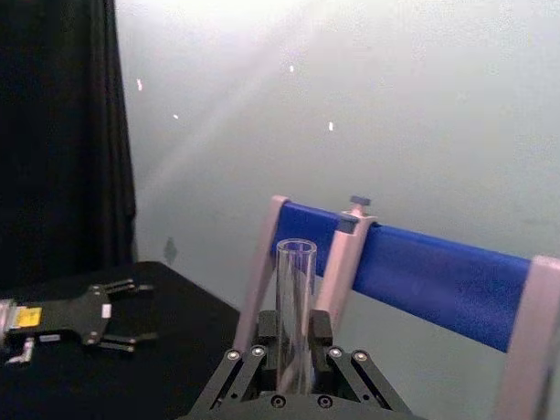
Camera distance of pixel x=183, y=93 (cm)? No need to be exact. Just the number.

76

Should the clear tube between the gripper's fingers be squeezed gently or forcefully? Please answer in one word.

Gently

Determine the additional camera distance of pixel x=79, y=66 over pixel x=169, y=413. [cm] No need to be exact. Just the number.

45

How far off is the dark curtain at x=50, y=124 from whoever took this picture (cm)? No need to be exact. Just the number.

88

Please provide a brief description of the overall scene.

A black gripper is positioned around an upright transparent tube in the foreground. Behind it are pale frames with blue panels, set against a light grey wall. To the left, a mechanical device with dark fingers rests on a black surface near a black curtain.

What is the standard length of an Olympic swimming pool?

50 metres

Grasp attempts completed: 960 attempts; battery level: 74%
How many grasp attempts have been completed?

A total of 960 grasp attempts have been completed.

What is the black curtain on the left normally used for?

It is normally used to block light or to screen off an area.

